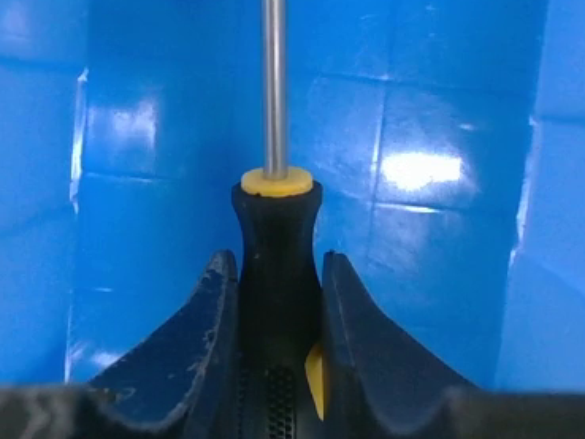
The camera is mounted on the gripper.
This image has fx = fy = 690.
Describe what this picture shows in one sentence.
A gripper's two dark fingers hold a screwdriver by its black and yellow handle, with its metal shaft pointing away over a shiny blue plastic bin.

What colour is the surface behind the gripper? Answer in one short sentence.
The surface is blue.

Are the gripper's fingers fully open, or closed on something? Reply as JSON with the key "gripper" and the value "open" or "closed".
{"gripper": "closed"}

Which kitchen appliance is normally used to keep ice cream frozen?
A freezer

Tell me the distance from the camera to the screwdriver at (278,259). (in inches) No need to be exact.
5 in

